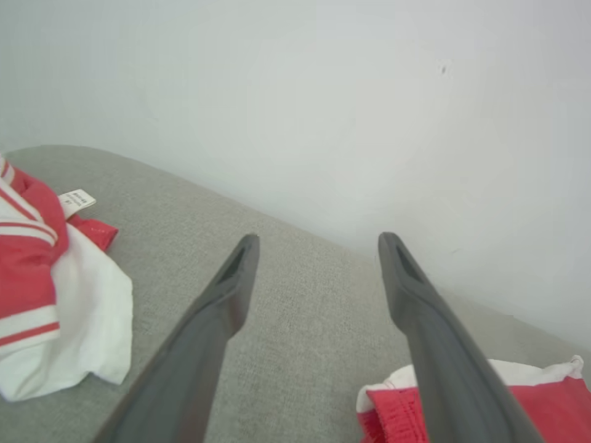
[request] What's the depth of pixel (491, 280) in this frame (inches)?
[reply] About 21.3in.
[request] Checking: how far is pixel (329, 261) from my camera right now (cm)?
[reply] About 35.6cm.
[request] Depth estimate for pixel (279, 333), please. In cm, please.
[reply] About 23.4cm.
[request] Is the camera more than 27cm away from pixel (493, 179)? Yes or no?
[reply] Yes.
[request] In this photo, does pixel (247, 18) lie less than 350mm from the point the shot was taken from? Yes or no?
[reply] No.
